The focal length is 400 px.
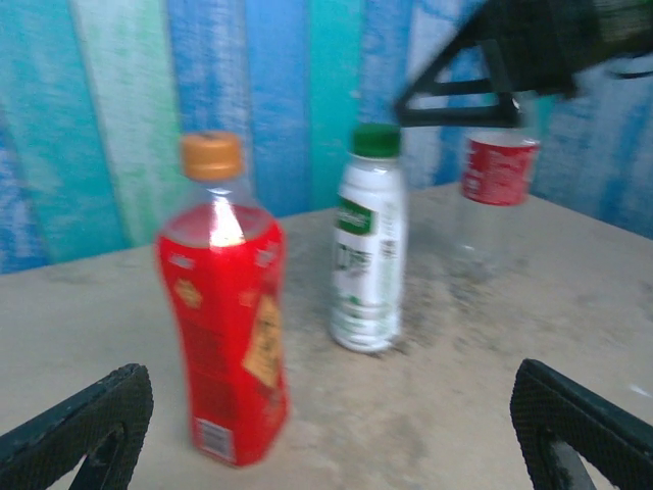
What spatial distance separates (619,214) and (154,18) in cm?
78.5

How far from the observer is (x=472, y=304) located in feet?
1.463

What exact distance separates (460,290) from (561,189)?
0.460 meters

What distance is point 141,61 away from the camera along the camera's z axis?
479mm

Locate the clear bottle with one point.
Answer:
(497, 174)

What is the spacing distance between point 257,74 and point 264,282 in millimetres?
430

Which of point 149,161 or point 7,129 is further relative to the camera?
point 149,161

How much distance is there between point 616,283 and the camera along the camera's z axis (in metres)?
0.492

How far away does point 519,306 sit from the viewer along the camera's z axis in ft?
1.464

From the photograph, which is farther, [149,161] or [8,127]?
[149,161]

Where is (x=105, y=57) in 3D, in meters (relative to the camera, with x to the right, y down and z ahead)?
(-0.260, -0.219, 0.459)

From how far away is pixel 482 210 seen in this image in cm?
44.1

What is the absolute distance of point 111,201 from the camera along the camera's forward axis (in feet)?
1.711

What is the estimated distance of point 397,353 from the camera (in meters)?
0.375

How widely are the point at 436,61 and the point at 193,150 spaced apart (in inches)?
5.62

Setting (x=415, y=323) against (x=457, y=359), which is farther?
(x=415, y=323)

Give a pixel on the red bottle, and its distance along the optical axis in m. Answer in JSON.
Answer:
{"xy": [222, 327], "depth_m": 0.212}

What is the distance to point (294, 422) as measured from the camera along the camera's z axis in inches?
12.06

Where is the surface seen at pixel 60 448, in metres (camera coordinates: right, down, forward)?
(-0.045, 0.034, 0.066)
